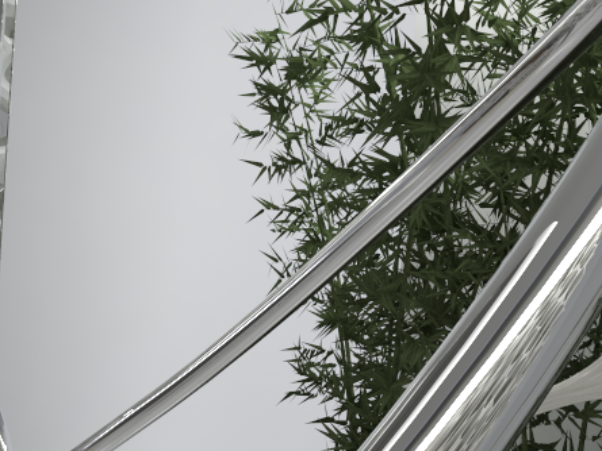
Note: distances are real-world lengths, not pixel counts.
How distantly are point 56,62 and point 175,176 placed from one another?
1.23 m

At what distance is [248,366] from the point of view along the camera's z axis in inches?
367

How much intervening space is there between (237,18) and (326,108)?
1.03 meters

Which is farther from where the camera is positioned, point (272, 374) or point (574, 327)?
point (272, 374)

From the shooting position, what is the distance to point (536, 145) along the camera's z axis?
4195 mm

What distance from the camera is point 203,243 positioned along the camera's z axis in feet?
30.1

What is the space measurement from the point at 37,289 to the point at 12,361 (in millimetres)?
544

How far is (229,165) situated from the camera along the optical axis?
9.28 m

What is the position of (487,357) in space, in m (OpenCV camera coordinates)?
(0.09, 0.07, 0.62)

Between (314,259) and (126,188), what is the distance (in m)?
6.64

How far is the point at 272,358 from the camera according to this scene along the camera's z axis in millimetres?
9423

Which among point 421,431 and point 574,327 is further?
point 574,327

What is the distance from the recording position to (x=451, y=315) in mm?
4146

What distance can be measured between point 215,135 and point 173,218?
0.73 meters

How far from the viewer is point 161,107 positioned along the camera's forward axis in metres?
9.02

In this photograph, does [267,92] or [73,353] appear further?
[73,353]

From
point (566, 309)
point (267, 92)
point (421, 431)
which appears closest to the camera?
point (421, 431)

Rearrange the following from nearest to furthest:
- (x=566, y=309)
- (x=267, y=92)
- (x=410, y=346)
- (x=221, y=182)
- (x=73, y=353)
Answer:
(x=566, y=309) → (x=410, y=346) → (x=267, y=92) → (x=73, y=353) → (x=221, y=182)

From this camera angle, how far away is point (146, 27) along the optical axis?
8985 millimetres

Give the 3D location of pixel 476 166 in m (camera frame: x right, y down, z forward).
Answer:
(0.55, -0.18, 3.90)

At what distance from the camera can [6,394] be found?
27.4 feet

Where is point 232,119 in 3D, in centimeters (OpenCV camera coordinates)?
(-54, -82, 931)

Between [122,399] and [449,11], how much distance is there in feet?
18.9
